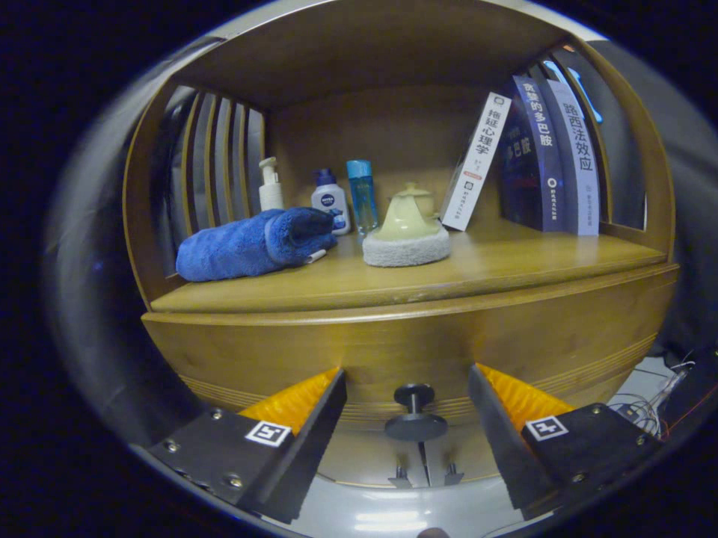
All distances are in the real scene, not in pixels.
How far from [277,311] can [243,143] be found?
1.310 feet

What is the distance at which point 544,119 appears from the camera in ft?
0.58

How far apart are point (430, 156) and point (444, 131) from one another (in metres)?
0.07

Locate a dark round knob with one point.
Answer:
(415,415)

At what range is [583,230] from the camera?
186 millimetres

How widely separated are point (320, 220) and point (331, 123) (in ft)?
0.98

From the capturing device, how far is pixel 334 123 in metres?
0.42

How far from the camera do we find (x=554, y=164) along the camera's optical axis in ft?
0.64

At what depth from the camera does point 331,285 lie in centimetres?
16.6

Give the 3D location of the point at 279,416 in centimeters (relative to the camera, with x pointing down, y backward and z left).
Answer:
(7.3, -8.6, 4.0)

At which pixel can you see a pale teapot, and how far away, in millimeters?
(407, 217), 189 millimeters

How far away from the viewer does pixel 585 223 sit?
182 mm

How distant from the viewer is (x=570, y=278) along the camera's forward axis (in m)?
0.12

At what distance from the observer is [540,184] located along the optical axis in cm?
21.6

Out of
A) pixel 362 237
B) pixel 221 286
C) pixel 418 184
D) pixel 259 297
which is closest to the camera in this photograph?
pixel 259 297

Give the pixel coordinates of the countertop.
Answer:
(446, 280)

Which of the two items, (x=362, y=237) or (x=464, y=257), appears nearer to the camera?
(x=464, y=257)

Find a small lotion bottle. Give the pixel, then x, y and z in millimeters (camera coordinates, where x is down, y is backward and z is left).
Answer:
(330,200), at (-134, -407, 52)

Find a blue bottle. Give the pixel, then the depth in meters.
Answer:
(363,196), 0.384 meters

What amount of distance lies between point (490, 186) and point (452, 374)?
0.42 m

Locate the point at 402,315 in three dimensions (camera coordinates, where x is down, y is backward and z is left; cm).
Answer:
(2.9, -12.9, -2.3)

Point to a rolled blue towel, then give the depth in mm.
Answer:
[253, 243], 209 mm

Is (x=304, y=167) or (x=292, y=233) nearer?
(x=292, y=233)
